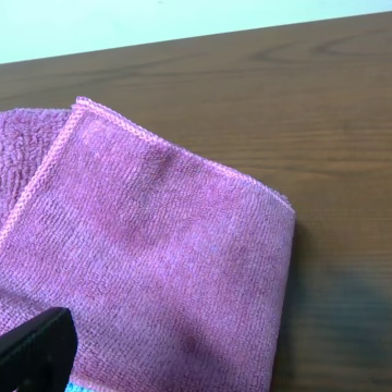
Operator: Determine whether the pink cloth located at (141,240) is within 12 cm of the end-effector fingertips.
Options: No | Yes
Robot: Yes
